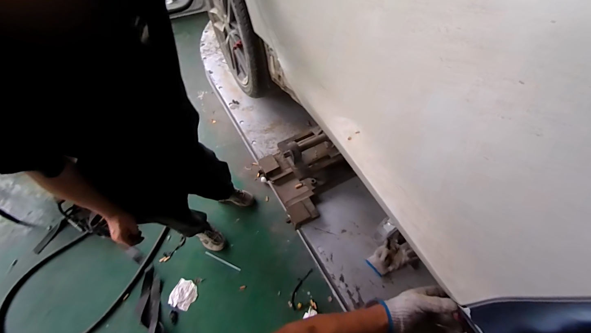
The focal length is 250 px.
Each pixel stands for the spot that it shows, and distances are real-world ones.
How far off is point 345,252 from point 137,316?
1.193 meters

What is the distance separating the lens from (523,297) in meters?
0.319

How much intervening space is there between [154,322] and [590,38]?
1.740 meters

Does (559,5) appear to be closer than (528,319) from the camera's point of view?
Yes

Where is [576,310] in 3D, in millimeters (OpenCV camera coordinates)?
(301, 154, 271)

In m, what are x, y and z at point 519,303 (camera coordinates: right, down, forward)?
(0.300, 0.184, 0.338)

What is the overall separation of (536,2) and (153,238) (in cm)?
178.7

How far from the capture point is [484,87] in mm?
253

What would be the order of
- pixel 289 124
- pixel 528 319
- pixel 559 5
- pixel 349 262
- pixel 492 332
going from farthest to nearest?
pixel 289 124, pixel 349 262, pixel 492 332, pixel 528 319, pixel 559 5

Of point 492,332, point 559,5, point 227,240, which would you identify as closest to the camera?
point 559,5

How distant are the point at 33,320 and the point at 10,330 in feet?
0.314

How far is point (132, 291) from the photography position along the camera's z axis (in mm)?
1394

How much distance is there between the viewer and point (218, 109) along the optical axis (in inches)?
81.75

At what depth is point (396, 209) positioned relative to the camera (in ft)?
1.649

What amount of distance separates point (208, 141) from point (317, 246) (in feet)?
4.005

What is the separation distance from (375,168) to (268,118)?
893 millimetres

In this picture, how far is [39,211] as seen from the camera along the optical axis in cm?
169.8

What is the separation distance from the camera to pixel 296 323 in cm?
40.6

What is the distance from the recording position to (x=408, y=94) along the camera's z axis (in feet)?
1.167

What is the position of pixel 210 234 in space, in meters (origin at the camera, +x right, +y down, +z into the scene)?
(-0.494, 0.396, 1.473)

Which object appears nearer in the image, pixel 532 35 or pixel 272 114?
pixel 532 35

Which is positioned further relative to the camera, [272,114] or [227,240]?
[227,240]

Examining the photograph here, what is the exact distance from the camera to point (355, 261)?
944mm
